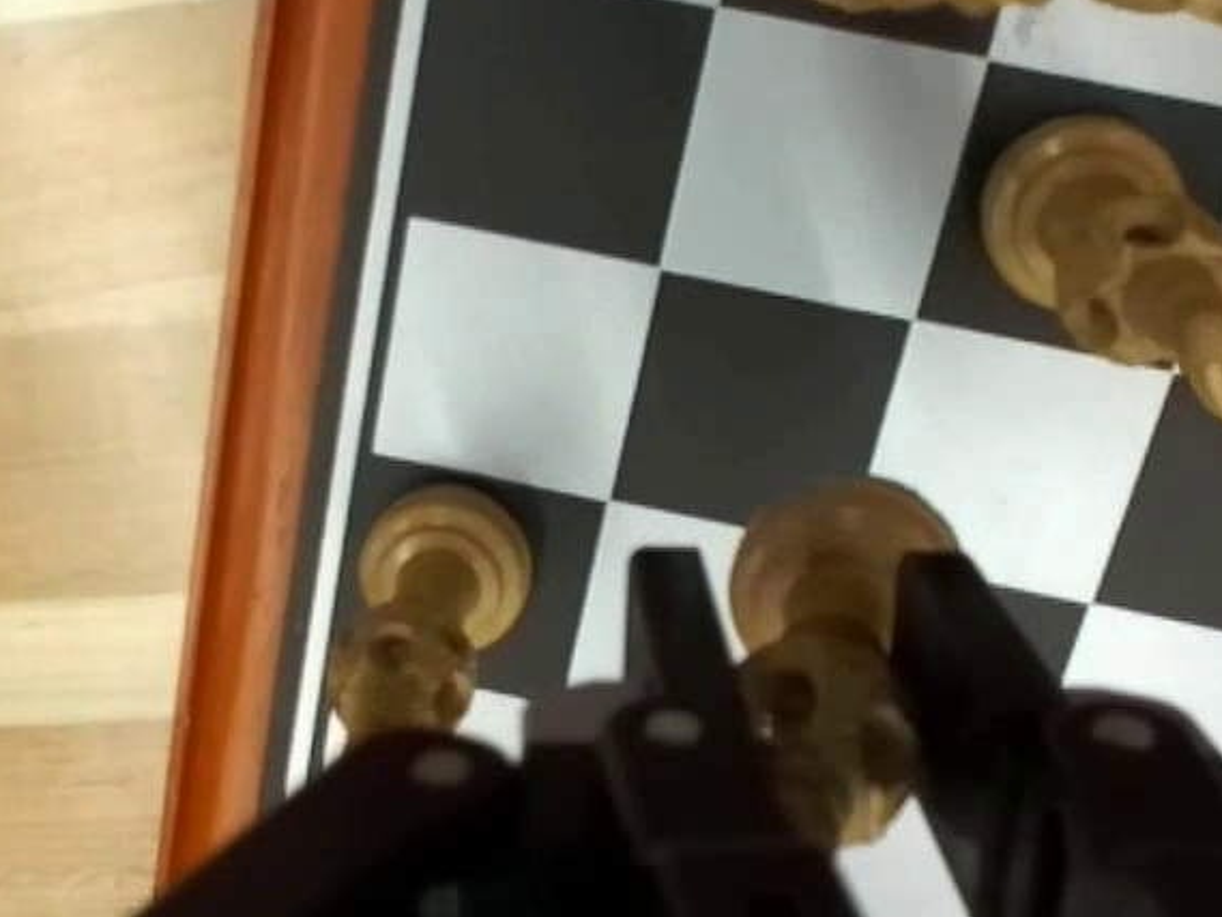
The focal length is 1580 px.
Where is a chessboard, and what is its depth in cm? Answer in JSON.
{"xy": [673, 318], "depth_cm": 25.1}
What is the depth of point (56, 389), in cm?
29.3
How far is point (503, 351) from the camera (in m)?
0.26
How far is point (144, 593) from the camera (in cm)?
30.7
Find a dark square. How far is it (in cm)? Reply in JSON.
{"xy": [769, 366], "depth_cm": 25.1}
